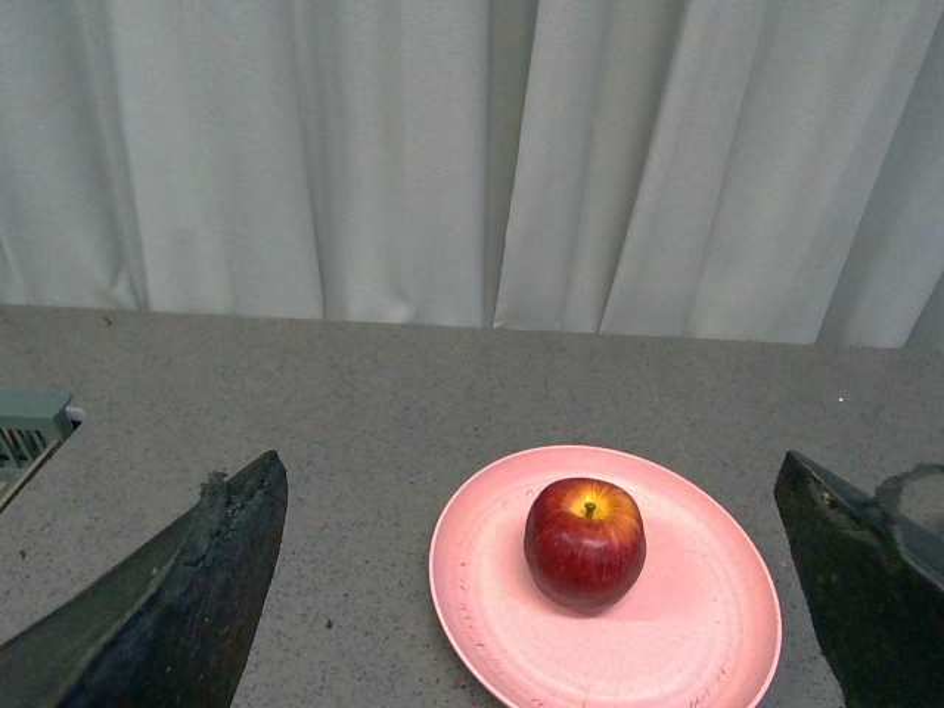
Q: Which way to the apple from the tool tip, left or right?
A: Right
Q: How much higher or lower than the tool line is the plate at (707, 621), as seen by the wrist camera?
A: 27.0 centimetres down
Q: am i left of the plate
A: Yes
Q: Compute the distance along the gripper's forward axis from the finger tips to the plate.
A: Roughly 16.7 centimetres
Q: The apple: still ahead of the fingertips after they advance 11 centimetres in the direction they face?
A: Yes
